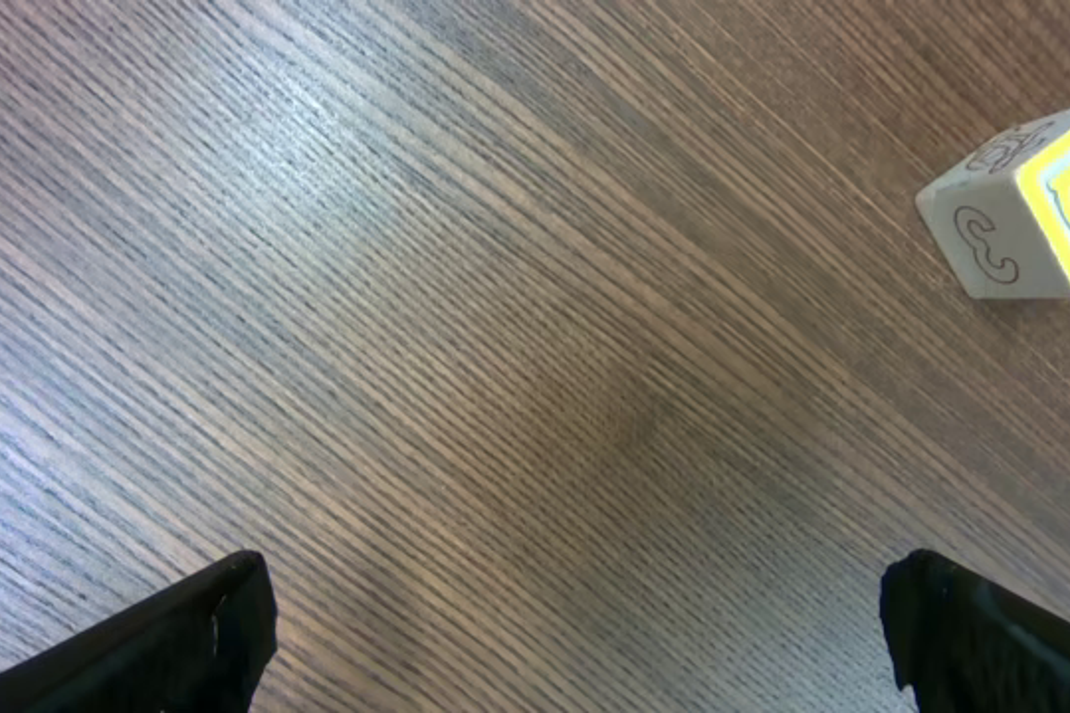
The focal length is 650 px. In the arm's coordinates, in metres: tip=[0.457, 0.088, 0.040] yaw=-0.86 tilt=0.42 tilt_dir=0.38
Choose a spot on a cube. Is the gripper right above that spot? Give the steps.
Cube: at (1057, 201)
Spot straight below the gripper: (554, 492)
Gap right in the picture: about 0.095 m
Gap up in the picture: about 0.063 m
Picture right, in the arm's axes = (cos(yaw), sin(yaw)) = (cos(-0.86), sin(-0.86)) = (0.652, -0.758)
Picture up, in the arm's axes = (-sin(yaw), cos(yaw)) = (0.758, 0.652)
Move = gap right * picture right + gap up * picture up = 0.095 * (0.652, -0.758) + 0.063 * (0.758, 0.652) = (0.110, -0.031) m
Target = tip + move = (0.457, 0.088) + (0.110, -0.031) = (0.567, 0.057) m
Length of the move = sqrt(0.110^2 + (-0.031)^2) = 0.114 m
Lined up (within 0.02 m)? 0.114 >= 0.02, so no
